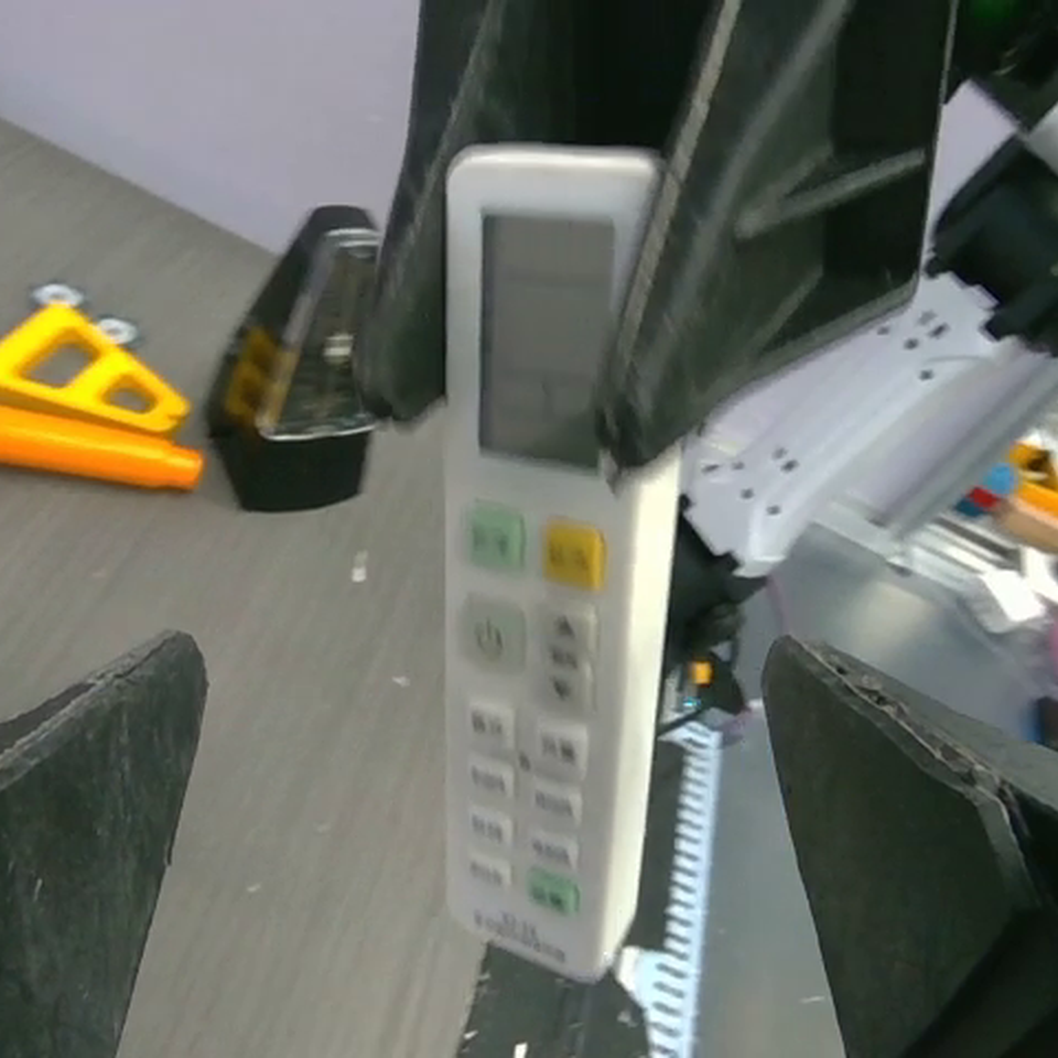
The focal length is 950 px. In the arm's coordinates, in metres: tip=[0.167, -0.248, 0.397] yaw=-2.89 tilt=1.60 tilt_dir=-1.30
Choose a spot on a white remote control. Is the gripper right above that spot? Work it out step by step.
White remote control: pixel (558, 538)
Going straight down, the gripper lands at: (495, 648)
Offset right in the image: about 0.005 m
Offset up in the image: about 0.013 m
Image right, in the arm's axes = (cos(yaw), sin(yaw)) = (cos(-2.89), sin(-2.89)) = (-0.969, -0.249)
Image up, in the arm's axes = (-sin(yaw), cos(yaw)) = (0.249, -0.969)
Move = offset right * image right + offset up * image up = 0.005 * (-0.969, -0.249) + 0.013 * (0.249, -0.969) = (-0.002, -0.014) m
Target = tip + move = (0.167, -0.248) + (-0.002, -0.014) = (0.165, -0.262) m
Length of the move = sqrt((-0.002)^2 + (-0.014)^2) = 0.014 m
Lined up (within 0.02 m)? 0.014 < 0.02, so yes
